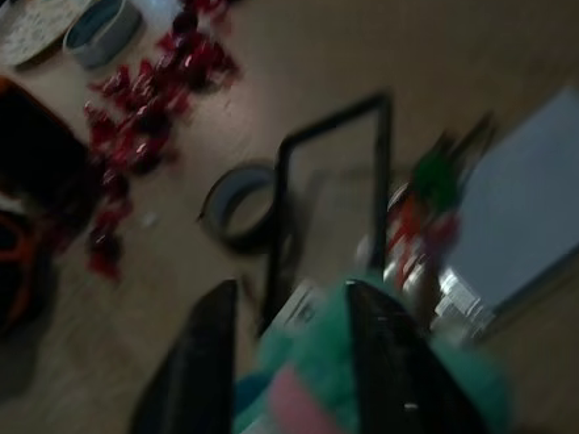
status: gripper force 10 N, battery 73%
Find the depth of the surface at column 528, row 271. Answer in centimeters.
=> 18.2cm
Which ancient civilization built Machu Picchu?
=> The Inca built Machu Picchu in the 15th century.
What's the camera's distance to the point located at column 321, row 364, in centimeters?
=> 14.6cm
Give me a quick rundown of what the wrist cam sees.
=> It's a dim, blurry view of a tan surface with a scatter of shiny red wrapped pieces at upper left and a roll of tape near the middle. A dark rectangular frame stands beside the roll, with a pale flat item on the right. Two dark gripper fingers reach in from the bottom around something teal and pink.
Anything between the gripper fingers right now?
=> A soft-looking teal and pink item
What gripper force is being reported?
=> 10 N
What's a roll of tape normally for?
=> It's used to stick, seal or bind things together.
